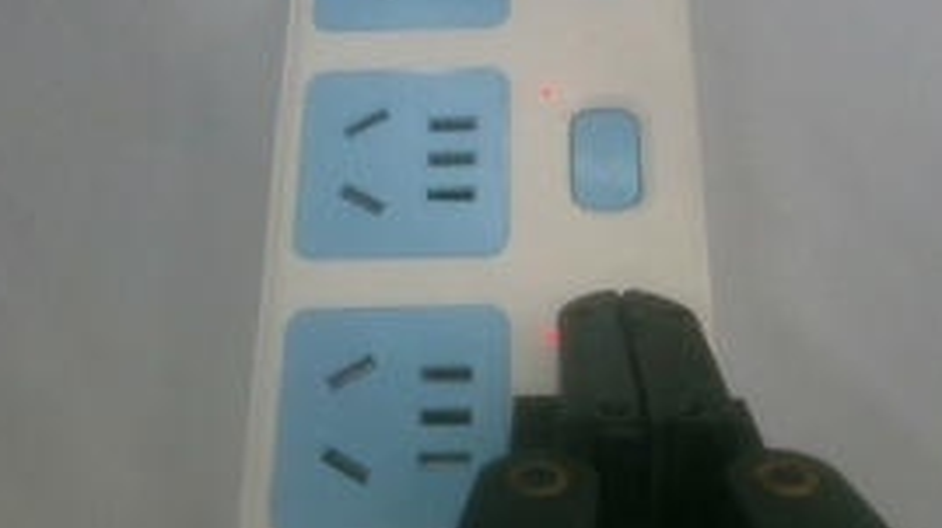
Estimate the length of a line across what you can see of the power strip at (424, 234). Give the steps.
True size ≈ 7.0 cm
Edge pixels: (266, 230), (707, 242)
Size in pixels = √((707 - 266)² + (242 - 230)²) = 441 px
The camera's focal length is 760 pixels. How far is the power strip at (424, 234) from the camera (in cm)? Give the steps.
Distance = focal length · true size / size in pixels = 760 · 7.0 / 441 = 12.1 cm
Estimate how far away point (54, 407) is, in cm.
14.2
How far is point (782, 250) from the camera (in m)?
0.150
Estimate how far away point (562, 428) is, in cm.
7.9
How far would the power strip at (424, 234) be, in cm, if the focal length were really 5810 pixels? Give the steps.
Distance = focal length · true size / size in pixels = 5810 · 7.0 / 441 = 92.2 cm
